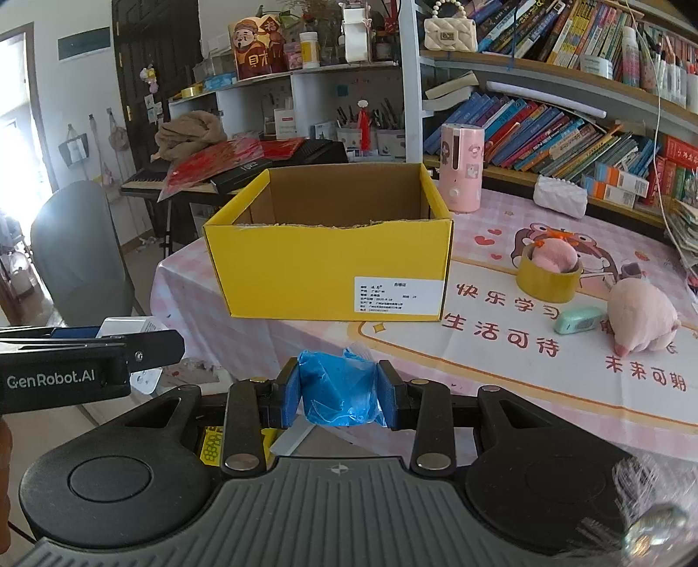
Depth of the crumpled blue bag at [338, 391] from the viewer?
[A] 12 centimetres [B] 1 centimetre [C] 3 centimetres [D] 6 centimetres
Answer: [A] 12 centimetres
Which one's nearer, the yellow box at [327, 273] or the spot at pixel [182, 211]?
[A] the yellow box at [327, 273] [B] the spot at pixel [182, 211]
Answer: [A] the yellow box at [327, 273]
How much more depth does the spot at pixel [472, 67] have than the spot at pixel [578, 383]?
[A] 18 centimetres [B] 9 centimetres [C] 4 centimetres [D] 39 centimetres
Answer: [D] 39 centimetres
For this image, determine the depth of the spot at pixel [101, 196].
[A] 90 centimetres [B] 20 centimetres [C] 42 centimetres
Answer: [A] 90 centimetres
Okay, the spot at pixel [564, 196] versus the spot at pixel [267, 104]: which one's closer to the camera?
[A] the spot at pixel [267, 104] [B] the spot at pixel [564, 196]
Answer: [B] the spot at pixel [564, 196]
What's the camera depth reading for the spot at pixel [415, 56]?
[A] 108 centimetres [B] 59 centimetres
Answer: [B] 59 centimetres
